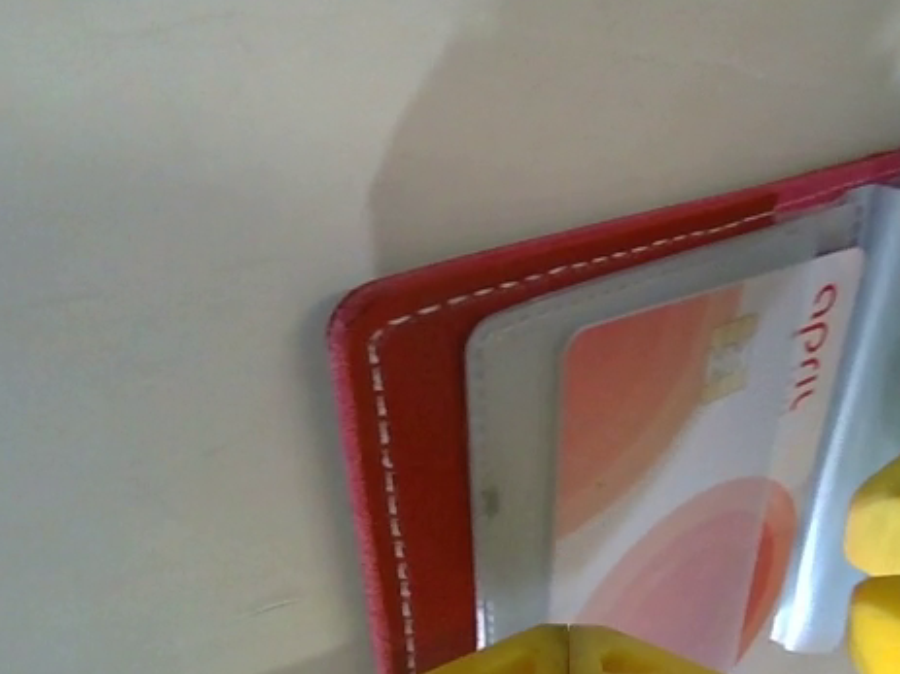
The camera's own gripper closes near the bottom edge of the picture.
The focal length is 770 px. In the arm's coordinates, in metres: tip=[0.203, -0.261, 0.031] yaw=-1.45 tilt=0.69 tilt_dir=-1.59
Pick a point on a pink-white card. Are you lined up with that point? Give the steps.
Pink-white card: at (683, 471)
Spot straight below the gripper: (531, 628)
Error right in the picture ~ 0.026 m
Error up in the picture ~ 0.014 m
Picture right, in the arm's axes = (cos(yaw), sin(yaw)) = (cos(-1.45), sin(-1.45)) = (0.121, -0.993)
Picture up, in the arm's axes = (-sin(yaw), cos(yaw)) = (0.993, 0.121)
Move = error right * picture right + error up * picture up = 0.026 * (0.121, -0.993) + 0.014 * (0.993, 0.121) = (0.017, -0.024) m
Goal = tip + move = (0.203, -0.261) + (0.017, -0.024) = (0.220, -0.285) m
Distance to move = sqrt(0.017**2 + (-0.024)**2) = 0.029 m
Lined up (within 0.02 m)? 0.029 >= 0.02, so no
